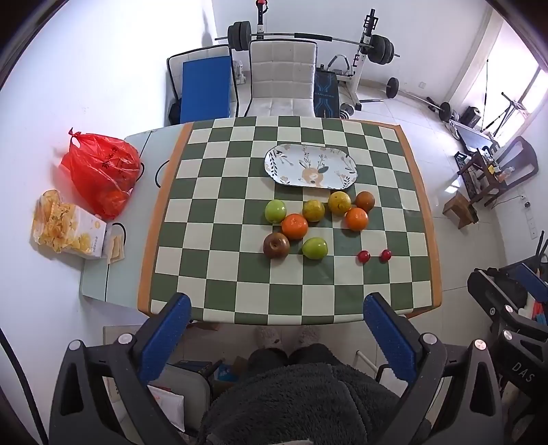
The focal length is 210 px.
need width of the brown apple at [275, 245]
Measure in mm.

60

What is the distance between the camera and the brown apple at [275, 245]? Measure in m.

0.466

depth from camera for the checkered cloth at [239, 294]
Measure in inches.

18.9

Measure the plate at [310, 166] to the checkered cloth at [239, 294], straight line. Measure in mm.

407

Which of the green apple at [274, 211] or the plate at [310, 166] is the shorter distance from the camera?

green apple

